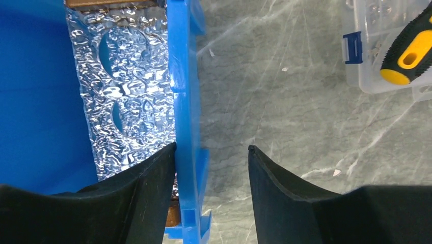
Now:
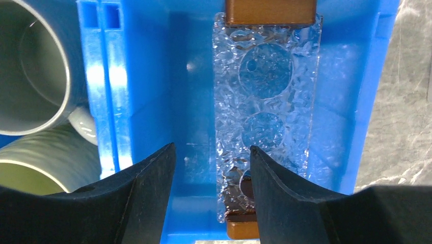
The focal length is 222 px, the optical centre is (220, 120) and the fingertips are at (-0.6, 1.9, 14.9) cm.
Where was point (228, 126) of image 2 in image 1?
[98, 111]
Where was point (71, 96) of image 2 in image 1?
out of view
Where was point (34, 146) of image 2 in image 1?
out of view
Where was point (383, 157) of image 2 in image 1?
[311, 147]
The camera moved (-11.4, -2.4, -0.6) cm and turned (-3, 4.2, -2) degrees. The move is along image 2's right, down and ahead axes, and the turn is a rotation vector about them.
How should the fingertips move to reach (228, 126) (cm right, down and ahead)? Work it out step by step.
Match in image 1: (98, 111)
Lens distortion: small
Corrected for the turn = (98, 111) rotated by (3, -4.2, 2) degrees = (76, 94)
Disparity in x = 76 - 228 = -152 px
Pixels from centre = 76 - 220 = -144 px
Depth = (focal length * move right - pixels from centre * move ahead) / disparity = (222 * (-11.4) - (-144) * (-0.6)) / (-152) = (-2530.8 - 86.4) / (-152) = -2617.2 / (-152) = 17.2 cm
Right of the camera = (x - centre x) * depth / focal length = (228 - 220) * 17.2 / 222 = 0.6 cm
Down from the camera = (y - centre y) * depth / focal length = (126 - 120) * 17.2 / 222 = 0.5 cm
From the fingertips = (right, down, depth) - fingertips = (0.6, 0.5, 17.2) - (-0.6, 1.9, 14.9) = (1.2, -1.4, 2.3) cm
Would the fingertips close on that exact spot? no
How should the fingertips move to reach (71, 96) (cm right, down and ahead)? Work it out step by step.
Match in image 1: out of view, so can't triangulate
Depth ~ 14.4 cm
Right of the camera = (x - centre x) * depth / focal length = (71 - 220) * 14.4 / 222 = -9.7 cm
Down from the camera = (y - centre y) * depth / focal length = (96 - 120) * 14.4 / 222 = -1.6 cm
From the fingertips = (right, down, depth) - fingertips = (-9.7, -1.6, 14.4) - (-0.6, 1.9, 14.9) = (-9.1, -3.5, -0.5) cm
Would the fingertips close on that exact spot? no
